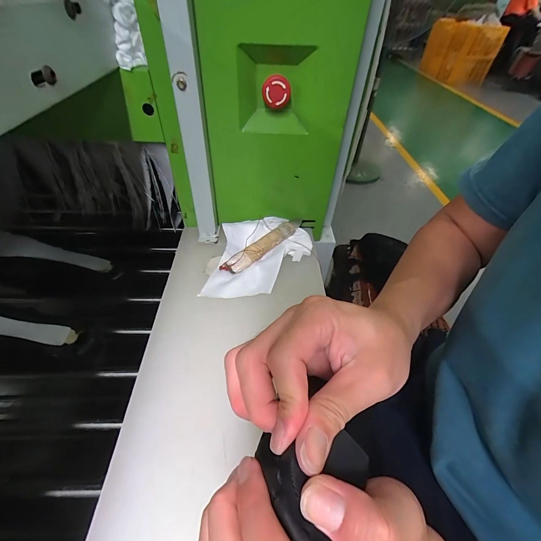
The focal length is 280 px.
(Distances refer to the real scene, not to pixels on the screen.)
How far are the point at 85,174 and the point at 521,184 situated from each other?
0.57m

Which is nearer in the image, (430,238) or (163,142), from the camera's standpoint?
(430,238)

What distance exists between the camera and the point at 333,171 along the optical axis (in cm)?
45.5

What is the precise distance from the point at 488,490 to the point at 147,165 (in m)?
0.60

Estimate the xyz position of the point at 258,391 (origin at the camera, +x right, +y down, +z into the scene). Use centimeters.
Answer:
(-0.7, 7.5, 17.3)

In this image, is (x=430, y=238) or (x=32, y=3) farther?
(x=430, y=238)

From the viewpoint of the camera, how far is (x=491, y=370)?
24.1 centimetres

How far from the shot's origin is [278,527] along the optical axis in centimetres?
13.1

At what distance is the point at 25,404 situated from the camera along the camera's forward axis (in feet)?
1.80

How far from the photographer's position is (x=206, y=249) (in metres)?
0.48

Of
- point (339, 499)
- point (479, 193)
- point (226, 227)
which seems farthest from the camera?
point (226, 227)

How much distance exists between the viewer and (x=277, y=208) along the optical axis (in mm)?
527

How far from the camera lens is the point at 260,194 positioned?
51.3 centimetres

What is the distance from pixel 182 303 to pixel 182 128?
239 mm

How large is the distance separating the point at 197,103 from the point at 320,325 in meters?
0.33

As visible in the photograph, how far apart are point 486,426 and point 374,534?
0.685 ft

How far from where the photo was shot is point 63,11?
24.2cm

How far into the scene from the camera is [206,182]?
0.45 metres

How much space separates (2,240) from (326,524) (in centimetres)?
55.7

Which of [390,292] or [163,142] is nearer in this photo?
[390,292]

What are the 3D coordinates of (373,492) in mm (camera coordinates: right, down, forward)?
(57, 122, 152)

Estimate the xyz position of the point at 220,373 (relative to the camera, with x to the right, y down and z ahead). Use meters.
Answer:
(-0.060, 0.124, 0.335)

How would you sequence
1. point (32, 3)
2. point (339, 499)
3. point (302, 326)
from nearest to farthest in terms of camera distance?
point (339, 499)
point (302, 326)
point (32, 3)
